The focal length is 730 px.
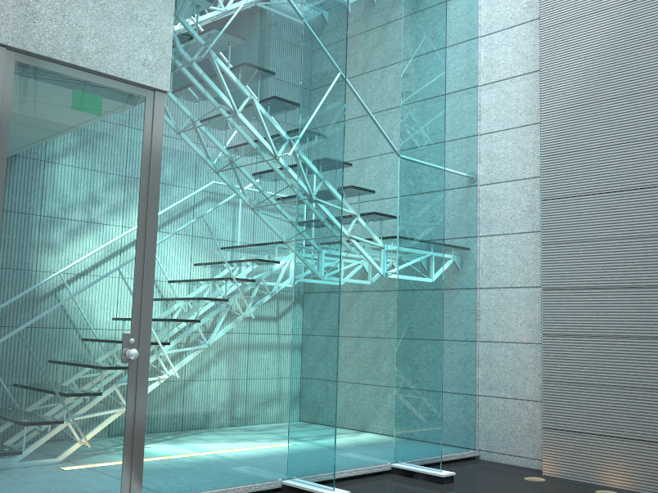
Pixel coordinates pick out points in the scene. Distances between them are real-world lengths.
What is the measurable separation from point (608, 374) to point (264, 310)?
7.35 feet

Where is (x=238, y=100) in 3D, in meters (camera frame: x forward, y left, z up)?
(4.07, 0.51, 0.82)

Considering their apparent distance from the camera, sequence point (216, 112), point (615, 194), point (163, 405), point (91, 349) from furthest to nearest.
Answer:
1. point (615, 194)
2. point (216, 112)
3. point (163, 405)
4. point (91, 349)

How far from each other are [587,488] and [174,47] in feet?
11.7

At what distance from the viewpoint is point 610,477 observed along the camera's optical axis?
4548mm

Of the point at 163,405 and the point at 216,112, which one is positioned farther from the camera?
the point at 216,112

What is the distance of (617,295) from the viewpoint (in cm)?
463

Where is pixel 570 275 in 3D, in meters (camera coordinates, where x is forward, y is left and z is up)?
(4.88, -1.62, -0.20)

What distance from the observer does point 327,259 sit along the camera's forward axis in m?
4.09

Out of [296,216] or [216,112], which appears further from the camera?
[296,216]

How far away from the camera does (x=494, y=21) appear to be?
5747 mm

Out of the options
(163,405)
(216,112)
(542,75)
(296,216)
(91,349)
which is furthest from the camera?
(542,75)

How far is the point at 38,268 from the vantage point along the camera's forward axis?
3.21 metres

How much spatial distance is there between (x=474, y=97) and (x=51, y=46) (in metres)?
3.44

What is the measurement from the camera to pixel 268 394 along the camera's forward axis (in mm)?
4085

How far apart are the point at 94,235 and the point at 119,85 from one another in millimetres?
760

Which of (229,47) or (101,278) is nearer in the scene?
(101,278)

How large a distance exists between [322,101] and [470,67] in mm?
1936

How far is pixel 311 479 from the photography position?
4.00 metres

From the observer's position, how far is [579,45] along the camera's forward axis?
16.4ft

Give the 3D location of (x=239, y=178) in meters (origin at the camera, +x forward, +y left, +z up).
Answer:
(4.04, 0.50, 0.38)

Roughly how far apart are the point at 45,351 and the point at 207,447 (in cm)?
103

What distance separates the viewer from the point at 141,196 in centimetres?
360
